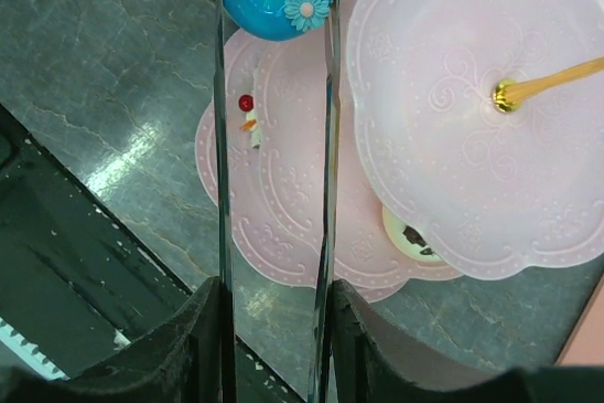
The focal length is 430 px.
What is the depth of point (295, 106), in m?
0.27
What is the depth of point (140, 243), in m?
0.36
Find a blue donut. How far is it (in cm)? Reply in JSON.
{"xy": [277, 6], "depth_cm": 19.8}
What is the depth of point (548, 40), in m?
0.18
